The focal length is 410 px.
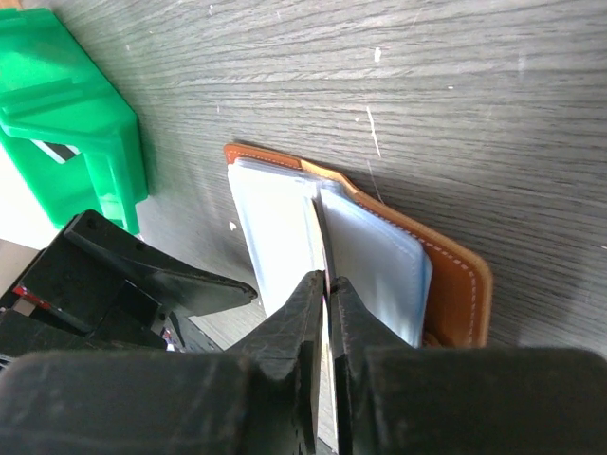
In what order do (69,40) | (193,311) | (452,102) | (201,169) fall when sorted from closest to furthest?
1. (452,102)
2. (201,169)
3. (193,311)
4. (69,40)

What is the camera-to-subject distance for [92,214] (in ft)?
0.89

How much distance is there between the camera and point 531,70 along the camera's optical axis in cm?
9.0

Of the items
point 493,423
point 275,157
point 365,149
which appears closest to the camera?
point 493,423

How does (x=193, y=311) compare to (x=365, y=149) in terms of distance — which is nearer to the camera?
(x=365, y=149)

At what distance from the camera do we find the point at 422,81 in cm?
11.3

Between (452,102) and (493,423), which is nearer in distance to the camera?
(493,423)

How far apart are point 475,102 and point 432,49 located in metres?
0.02

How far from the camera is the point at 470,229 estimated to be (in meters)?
0.12

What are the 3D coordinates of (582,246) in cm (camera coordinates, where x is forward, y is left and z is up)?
(9.8, -7.0, -0.5)

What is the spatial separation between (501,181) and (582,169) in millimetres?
21

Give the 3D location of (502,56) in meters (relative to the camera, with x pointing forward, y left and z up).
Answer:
(0.094, -0.047, 0.041)

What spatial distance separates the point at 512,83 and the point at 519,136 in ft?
0.04

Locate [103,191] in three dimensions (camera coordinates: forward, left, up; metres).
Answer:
(0.333, 0.155, 0.028)

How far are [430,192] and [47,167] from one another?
0.37 meters

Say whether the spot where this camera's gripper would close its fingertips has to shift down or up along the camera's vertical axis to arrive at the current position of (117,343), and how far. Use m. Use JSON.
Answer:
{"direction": "down", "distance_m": 0.051}

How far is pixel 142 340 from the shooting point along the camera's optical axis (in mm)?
277

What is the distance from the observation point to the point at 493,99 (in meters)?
0.10

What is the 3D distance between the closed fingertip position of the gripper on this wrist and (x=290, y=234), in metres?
0.05

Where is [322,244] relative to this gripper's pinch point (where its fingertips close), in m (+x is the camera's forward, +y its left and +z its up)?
(0.021, 0.000, 0.013)

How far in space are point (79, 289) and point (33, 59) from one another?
0.18m

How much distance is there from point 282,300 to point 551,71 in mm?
181

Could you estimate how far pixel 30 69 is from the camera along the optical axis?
0.30m

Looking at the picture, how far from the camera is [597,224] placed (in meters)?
0.09

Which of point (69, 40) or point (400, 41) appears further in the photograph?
point (69, 40)

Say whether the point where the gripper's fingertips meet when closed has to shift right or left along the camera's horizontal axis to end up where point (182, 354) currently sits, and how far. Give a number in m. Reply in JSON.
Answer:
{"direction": "left", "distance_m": 0.019}

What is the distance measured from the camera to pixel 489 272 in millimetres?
124
